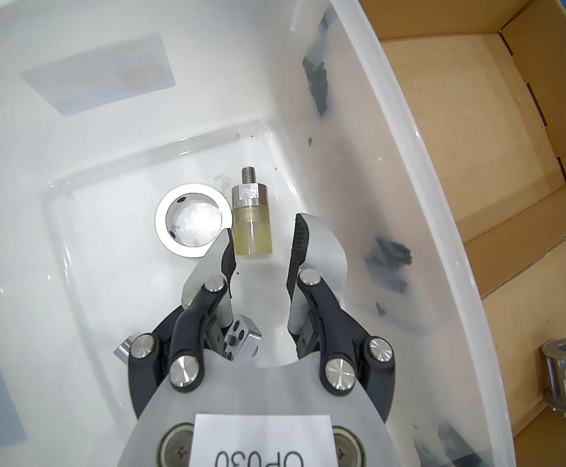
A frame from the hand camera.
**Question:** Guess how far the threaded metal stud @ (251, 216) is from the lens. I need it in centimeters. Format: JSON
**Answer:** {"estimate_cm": 13.4}

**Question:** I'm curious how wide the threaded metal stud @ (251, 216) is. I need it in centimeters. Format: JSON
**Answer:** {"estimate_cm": 2.3}

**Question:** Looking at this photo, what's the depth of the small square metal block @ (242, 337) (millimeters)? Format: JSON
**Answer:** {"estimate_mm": 129}

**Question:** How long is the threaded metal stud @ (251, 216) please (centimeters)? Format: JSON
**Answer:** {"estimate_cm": 5.8}

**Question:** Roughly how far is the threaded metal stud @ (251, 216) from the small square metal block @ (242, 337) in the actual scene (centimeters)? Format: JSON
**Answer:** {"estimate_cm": 7.3}

